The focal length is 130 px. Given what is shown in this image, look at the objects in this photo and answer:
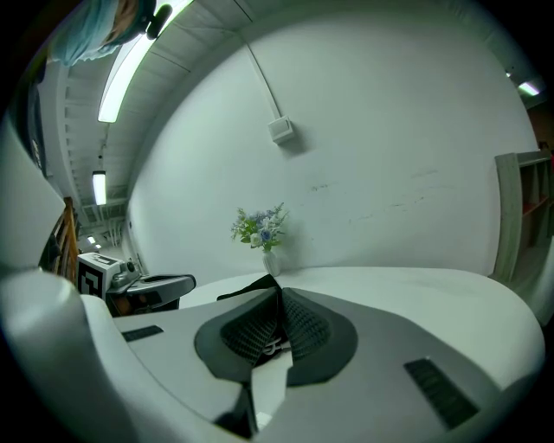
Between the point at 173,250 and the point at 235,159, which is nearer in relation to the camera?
the point at 235,159

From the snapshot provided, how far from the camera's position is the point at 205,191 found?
2.329 feet

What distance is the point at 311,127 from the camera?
44.5cm

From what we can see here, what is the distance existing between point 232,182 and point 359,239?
63.4 centimetres

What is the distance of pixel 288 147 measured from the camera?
0.49 metres

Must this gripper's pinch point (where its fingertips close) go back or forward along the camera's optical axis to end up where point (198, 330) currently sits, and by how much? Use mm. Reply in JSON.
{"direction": "back", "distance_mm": 58}

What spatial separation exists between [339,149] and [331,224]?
291 mm

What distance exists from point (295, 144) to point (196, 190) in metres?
0.65

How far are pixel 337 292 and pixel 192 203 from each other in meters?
0.93

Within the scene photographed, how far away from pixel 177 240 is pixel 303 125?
47.25 inches

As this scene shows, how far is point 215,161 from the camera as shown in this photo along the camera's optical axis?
64.5 cm

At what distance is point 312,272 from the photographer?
0.51 m

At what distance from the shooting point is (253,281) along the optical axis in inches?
23.35

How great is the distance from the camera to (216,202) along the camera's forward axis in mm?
689

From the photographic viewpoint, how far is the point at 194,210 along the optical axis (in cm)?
77.9

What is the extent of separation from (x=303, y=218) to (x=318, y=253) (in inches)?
6.45

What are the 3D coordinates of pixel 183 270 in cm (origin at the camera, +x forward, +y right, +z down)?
(100.7, -86.3, 43.4)

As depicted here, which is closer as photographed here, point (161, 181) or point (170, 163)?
point (170, 163)

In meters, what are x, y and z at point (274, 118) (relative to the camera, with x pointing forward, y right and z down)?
(0.487, -0.015, -0.459)

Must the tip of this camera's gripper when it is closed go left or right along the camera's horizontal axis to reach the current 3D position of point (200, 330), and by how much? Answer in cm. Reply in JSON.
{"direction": "left", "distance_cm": 3.2}

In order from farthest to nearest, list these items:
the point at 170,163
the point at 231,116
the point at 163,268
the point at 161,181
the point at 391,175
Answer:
the point at 163,268 → the point at 161,181 → the point at 170,163 → the point at 231,116 → the point at 391,175

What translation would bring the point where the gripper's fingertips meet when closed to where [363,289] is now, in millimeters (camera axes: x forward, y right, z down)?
(213, 256, 142)

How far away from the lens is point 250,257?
0.67m

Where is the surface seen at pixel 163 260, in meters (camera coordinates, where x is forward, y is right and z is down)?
(1.201, -1.339, 0.440)

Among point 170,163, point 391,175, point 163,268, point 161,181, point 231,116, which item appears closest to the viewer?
point 391,175

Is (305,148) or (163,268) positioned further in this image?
(163,268)

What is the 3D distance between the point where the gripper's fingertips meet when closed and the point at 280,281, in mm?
461
